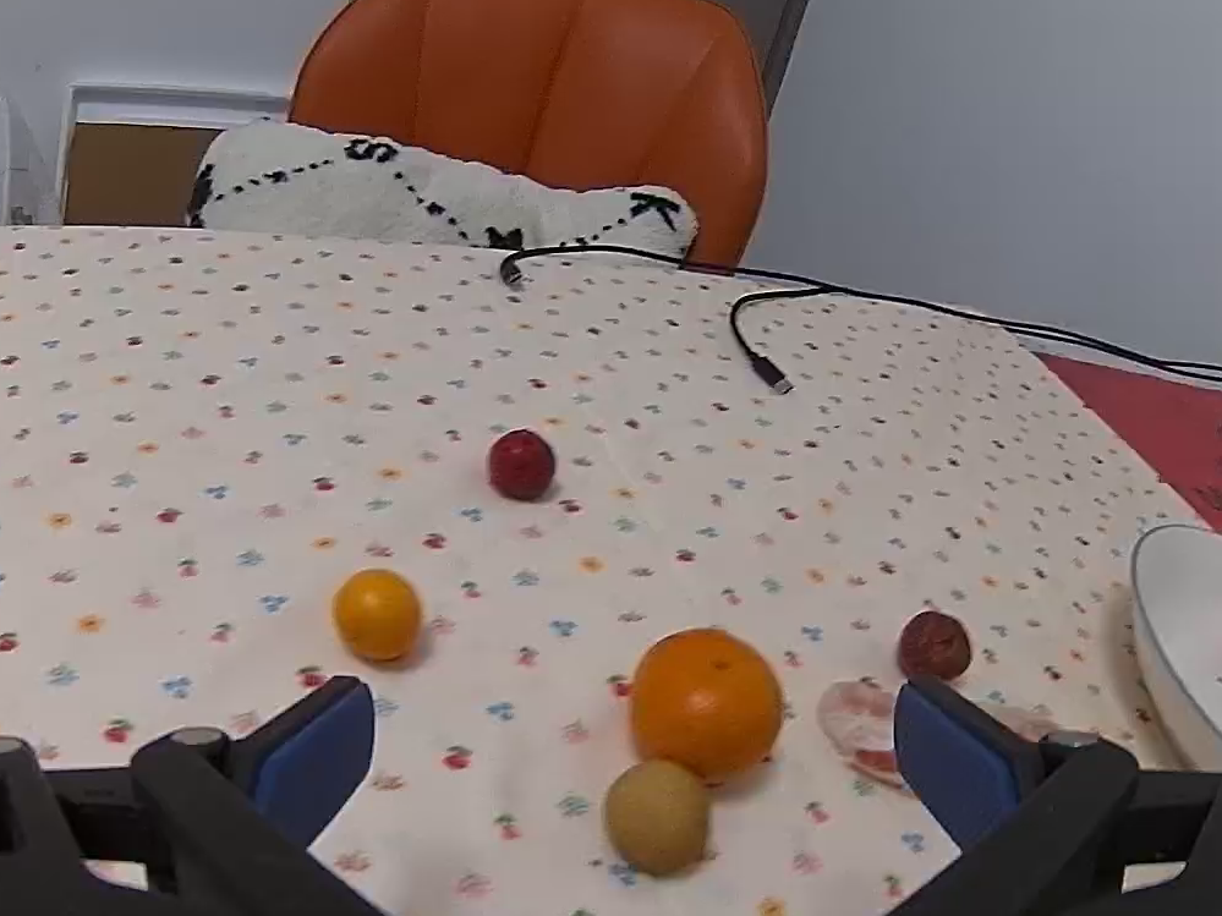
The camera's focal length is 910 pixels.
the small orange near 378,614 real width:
1 inch.
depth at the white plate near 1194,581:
15 inches.
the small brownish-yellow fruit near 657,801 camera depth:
8 inches.
